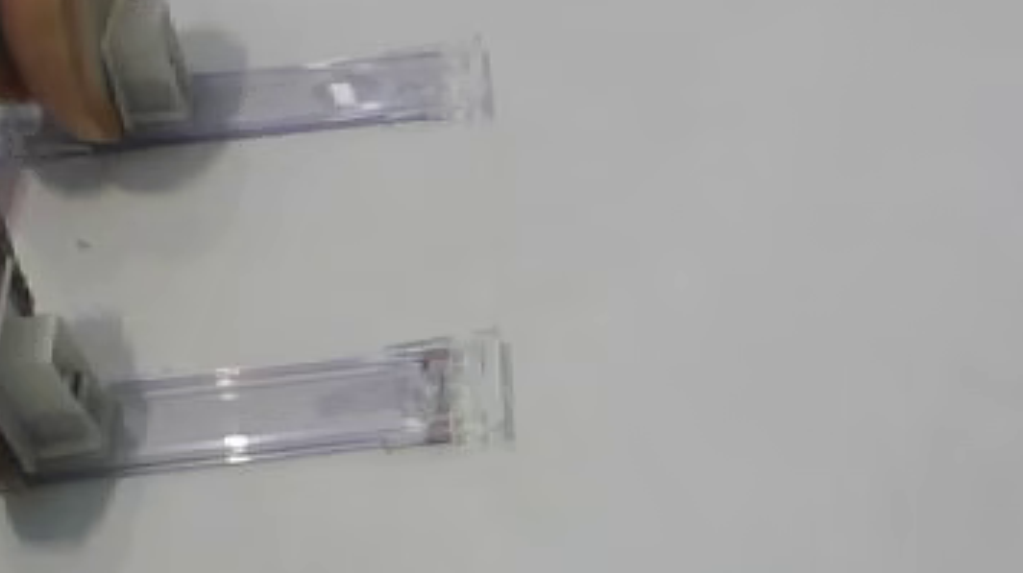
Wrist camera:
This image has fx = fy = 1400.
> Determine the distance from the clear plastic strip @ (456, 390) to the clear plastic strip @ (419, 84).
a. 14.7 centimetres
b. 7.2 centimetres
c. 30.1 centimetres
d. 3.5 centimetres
a
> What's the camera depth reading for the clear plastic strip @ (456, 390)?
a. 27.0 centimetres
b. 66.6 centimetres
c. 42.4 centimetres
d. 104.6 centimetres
c
